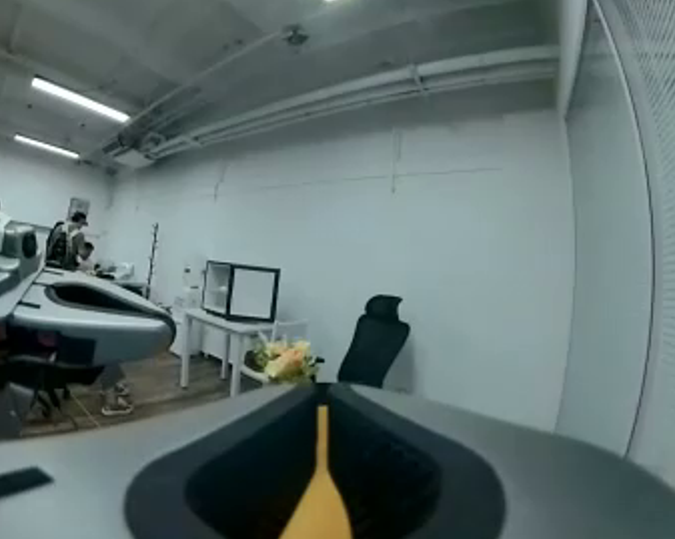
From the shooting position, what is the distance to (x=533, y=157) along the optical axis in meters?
1.879

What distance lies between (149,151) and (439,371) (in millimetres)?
4867

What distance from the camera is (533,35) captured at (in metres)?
1.688

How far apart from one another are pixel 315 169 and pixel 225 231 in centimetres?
142.5

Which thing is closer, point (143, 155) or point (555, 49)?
point (555, 49)

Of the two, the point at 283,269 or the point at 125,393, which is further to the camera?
the point at 283,269

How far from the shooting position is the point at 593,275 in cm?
120.4

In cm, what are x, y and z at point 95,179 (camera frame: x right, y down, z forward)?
(-502.4, -176.5, 500.1)

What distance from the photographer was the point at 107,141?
3.857 metres

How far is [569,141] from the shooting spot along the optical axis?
5.086ft

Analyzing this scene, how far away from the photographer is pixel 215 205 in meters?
3.705

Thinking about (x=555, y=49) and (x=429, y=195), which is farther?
(x=429, y=195)

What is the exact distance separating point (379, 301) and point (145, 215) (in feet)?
15.536

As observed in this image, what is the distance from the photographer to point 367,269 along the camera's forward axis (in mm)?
2543

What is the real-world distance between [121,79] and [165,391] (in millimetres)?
4059

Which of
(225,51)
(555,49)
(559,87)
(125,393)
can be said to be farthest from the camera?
(225,51)

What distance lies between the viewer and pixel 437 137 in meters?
2.302

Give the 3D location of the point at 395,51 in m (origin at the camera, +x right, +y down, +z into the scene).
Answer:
(0.555, -1.977, 2.322)

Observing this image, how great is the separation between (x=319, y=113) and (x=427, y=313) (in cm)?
196.4

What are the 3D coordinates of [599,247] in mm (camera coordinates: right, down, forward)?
(1175, -70, 1119)

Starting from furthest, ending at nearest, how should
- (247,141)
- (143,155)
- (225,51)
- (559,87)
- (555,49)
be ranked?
(143,155)
(247,141)
(225,51)
(559,87)
(555,49)

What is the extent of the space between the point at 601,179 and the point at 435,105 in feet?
5.490

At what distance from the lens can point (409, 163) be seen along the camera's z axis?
2415mm
